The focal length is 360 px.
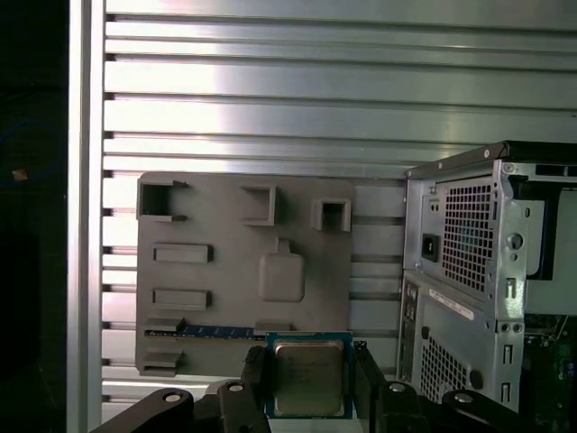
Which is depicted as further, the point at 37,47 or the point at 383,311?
the point at 37,47

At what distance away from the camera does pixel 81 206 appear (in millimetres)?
370

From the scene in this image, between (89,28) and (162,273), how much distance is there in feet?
0.87

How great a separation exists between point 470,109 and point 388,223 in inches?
5.72

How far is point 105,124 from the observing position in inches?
14.42

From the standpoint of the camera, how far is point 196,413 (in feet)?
0.34

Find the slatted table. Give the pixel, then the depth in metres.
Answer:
(271, 100), 0.366 metres

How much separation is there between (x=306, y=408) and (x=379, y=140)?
0.935ft

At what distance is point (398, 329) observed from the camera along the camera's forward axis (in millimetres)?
375

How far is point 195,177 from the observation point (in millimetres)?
363

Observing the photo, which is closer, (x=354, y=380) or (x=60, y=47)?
(x=354, y=380)

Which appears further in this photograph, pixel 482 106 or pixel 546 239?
pixel 482 106

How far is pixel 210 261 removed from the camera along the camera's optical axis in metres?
0.36

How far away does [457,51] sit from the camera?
1.194 feet

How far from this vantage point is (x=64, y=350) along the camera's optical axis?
3.983 feet

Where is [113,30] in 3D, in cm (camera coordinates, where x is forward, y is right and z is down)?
(36.3, -18.1, -19.6)

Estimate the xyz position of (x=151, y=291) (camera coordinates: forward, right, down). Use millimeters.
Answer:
(354, -137, 71)

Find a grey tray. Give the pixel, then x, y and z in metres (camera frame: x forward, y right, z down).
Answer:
[226,271], at (0.365, -0.064, 0.052)

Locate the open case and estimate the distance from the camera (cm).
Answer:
(460, 271), 27.4 cm

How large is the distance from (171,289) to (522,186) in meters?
0.31
